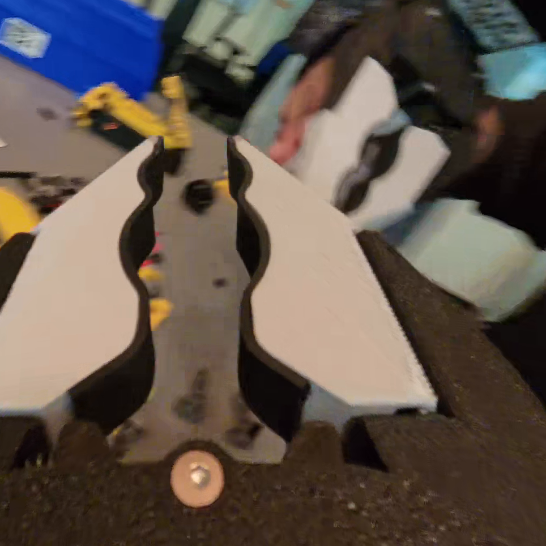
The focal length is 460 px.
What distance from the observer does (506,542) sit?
61 millimetres

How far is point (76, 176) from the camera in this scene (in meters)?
0.350

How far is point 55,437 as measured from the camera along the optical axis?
0.065 m

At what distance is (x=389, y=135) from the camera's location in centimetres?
23.6

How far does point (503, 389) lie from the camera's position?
0.249 ft

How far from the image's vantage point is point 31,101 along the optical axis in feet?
1.323

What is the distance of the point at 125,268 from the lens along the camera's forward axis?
0.084 metres

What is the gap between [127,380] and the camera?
7.2cm
